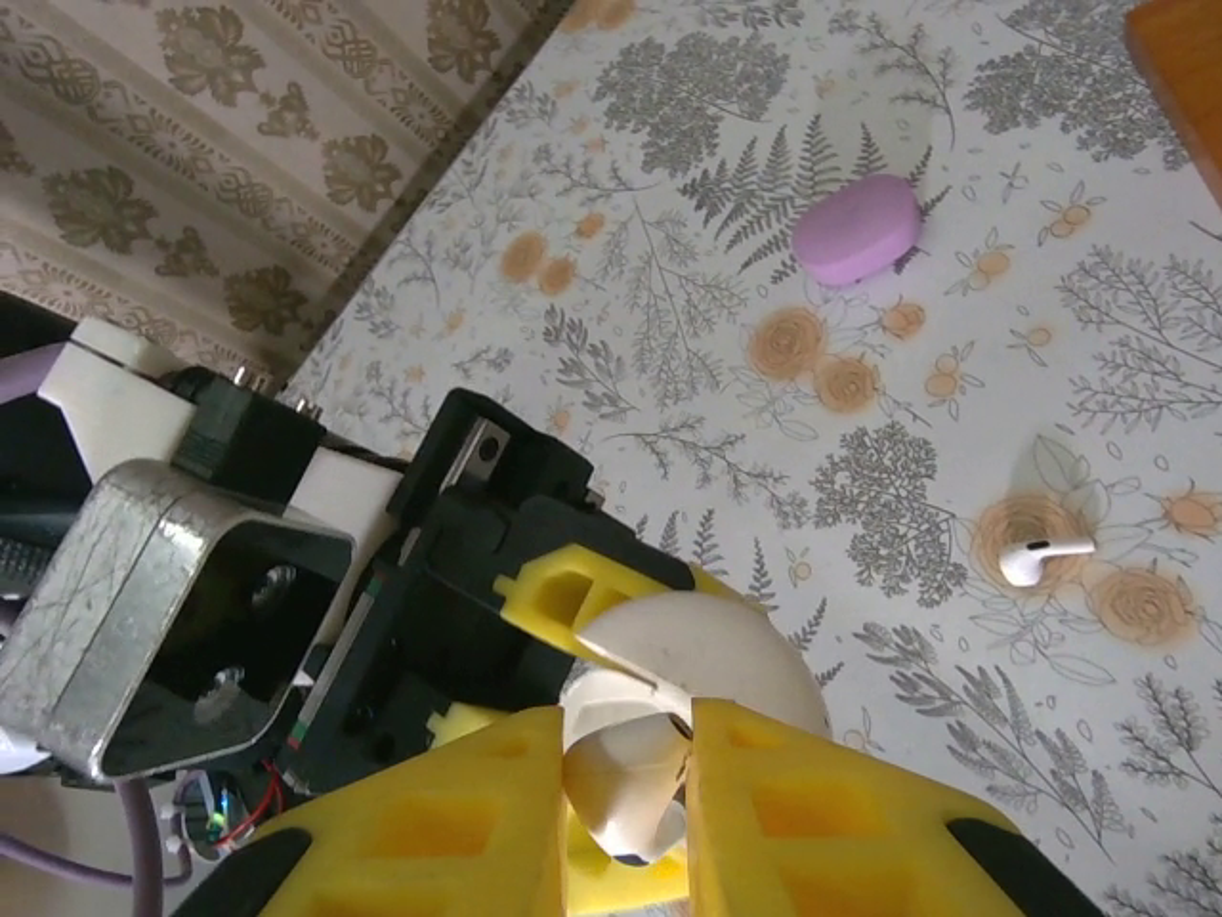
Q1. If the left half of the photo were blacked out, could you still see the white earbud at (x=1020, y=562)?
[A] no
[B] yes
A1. [B]

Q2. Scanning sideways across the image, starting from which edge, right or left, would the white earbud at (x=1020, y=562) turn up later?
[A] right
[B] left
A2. [B]

